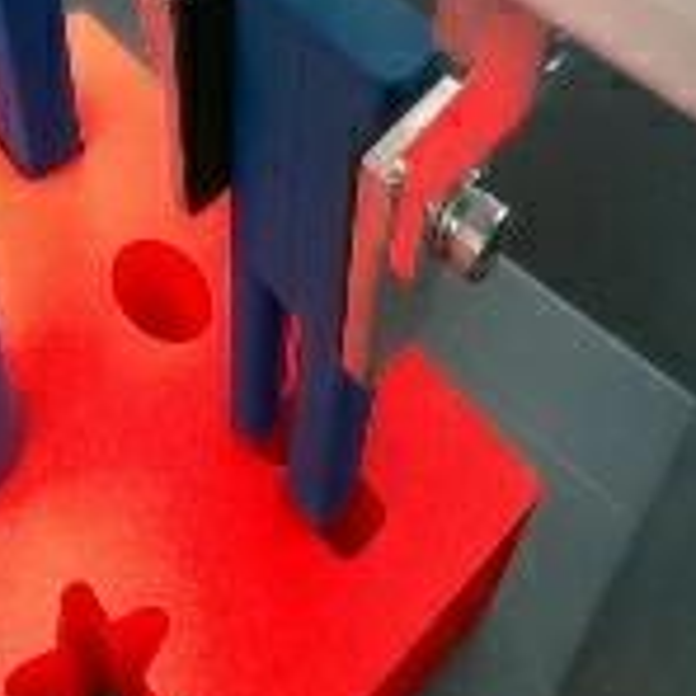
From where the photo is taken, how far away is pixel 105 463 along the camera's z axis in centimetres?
18.9

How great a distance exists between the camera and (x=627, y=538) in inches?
10.27

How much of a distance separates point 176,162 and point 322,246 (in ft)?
0.11

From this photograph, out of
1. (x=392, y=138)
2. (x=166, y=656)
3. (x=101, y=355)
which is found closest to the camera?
(x=392, y=138)

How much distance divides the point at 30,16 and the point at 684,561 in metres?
0.23

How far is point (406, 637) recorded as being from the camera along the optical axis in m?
0.18

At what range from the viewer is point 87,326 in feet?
0.69

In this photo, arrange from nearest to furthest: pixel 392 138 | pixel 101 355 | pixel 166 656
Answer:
1. pixel 392 138
2. pixel 166 656
3. pixel 101 355

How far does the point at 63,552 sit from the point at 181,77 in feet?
0.31

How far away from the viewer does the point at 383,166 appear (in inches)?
4.48

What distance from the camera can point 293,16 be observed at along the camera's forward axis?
12.6 centimetres

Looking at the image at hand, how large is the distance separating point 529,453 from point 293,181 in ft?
0.52

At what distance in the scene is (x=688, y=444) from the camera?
0.910 ft

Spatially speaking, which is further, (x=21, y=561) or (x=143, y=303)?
(x=143, y=303)

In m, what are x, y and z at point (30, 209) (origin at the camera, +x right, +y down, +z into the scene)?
(-0.105, -0.035, 0.233)

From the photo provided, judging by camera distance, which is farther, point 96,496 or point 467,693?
point 467,693

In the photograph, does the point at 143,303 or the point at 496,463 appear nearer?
the point at 496,463

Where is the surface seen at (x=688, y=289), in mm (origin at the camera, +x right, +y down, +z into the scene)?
(124, -16, 287)

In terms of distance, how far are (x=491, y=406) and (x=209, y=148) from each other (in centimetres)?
16.1

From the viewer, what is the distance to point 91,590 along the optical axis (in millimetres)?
171

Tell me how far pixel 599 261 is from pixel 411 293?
0.19 metres

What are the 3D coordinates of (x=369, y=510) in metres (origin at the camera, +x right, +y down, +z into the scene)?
(0.005, 0.033, 0.200)

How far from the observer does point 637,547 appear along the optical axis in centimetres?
25.4
